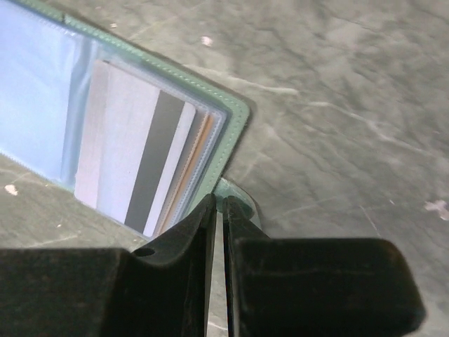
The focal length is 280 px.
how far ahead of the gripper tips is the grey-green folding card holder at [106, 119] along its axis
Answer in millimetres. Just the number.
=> 34
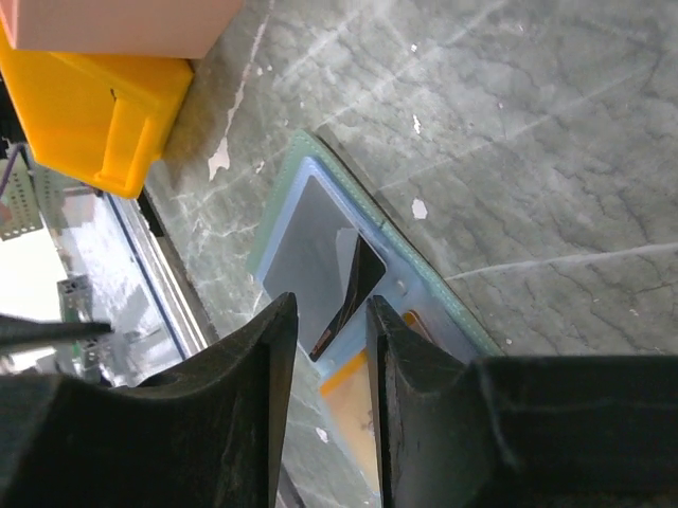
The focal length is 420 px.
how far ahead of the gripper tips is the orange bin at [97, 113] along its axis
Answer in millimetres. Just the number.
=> 193
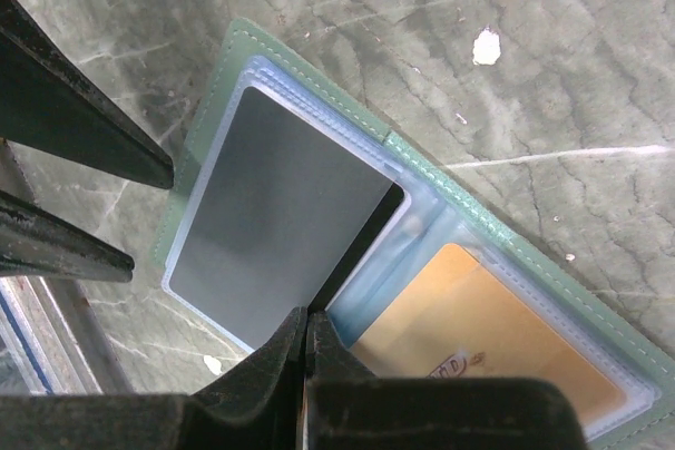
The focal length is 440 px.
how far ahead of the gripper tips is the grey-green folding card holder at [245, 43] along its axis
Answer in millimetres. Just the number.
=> 59
